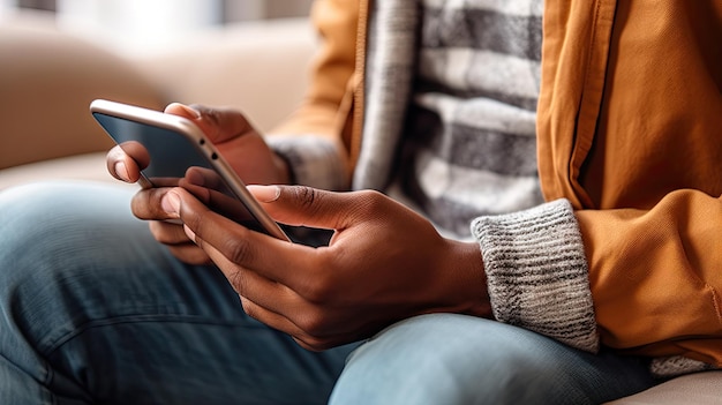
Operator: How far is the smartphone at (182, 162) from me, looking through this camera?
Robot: 83.8 cm
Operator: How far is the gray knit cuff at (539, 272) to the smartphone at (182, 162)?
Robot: 23.1 cm
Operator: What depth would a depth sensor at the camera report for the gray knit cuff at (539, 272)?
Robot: 84.5 cm
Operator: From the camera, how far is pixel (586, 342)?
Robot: 84.8 cm
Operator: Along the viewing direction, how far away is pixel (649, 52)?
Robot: 88.9 cm
